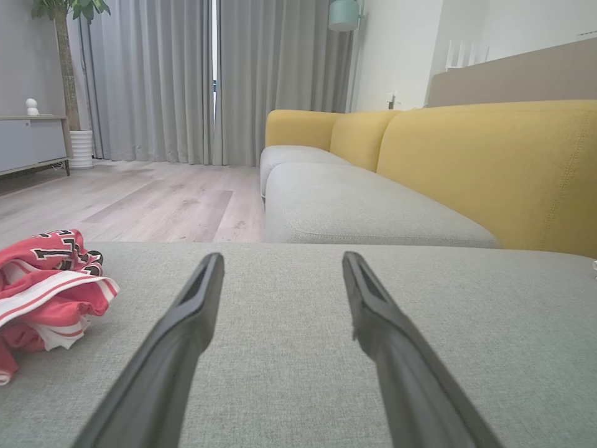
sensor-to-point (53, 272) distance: 0.24 metres.
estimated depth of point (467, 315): 0.33 metres.
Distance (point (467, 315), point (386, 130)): 1.51 metres.
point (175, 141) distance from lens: 3.57 metres.
